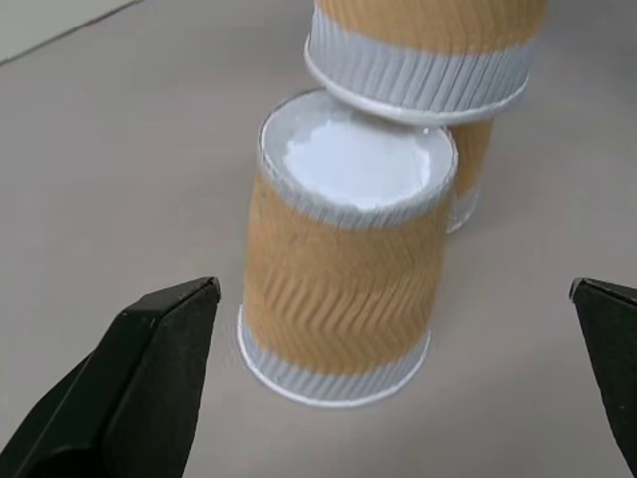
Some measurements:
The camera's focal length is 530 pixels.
Which sits closer to the camera, the spot at [414, 230] or the spot at [606, 307], in this frame? -> The spot at [606, 307].
Which is closest to the camera between the spot at [39, 437] and the spot at [339, 306]? -> The spot at [39, 437].
What's the z-distance of the spot at [417, 471] from the camera in inches? -> Around 6.5 inches.
Am I right that the spot at [27, 60] is closer to the camera than the spot at [383, 146], or not? -> No.
I want to know how far the spot at [339, 306] is from the spot at [417, 471]. Give it in inches. -> Around 2.6 inches.
